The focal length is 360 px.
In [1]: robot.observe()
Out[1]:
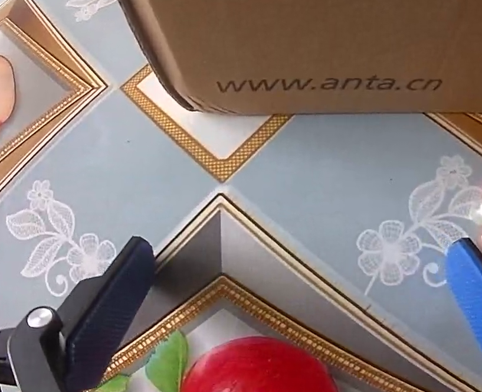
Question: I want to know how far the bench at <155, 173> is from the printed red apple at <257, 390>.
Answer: 8.4 cm

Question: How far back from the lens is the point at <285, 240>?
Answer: 11.8 cm

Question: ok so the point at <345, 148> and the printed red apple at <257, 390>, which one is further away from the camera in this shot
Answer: The point at <345, 148>

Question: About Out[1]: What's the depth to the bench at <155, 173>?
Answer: 13.3 cm

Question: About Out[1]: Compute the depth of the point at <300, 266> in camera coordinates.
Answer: 11.5 cm

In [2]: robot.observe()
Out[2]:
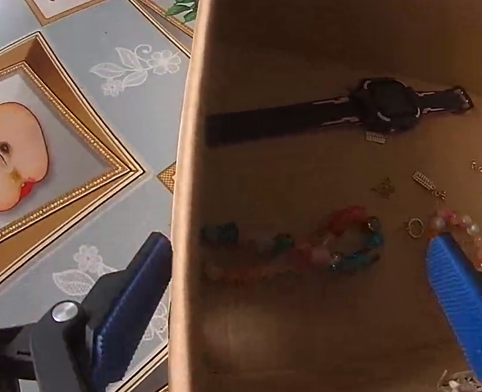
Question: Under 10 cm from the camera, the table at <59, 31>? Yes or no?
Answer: No

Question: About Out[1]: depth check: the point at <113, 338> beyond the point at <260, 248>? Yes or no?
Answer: No

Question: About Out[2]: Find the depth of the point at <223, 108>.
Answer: 21.8 cm

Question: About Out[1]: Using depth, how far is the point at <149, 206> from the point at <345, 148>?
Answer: 7.4 cm

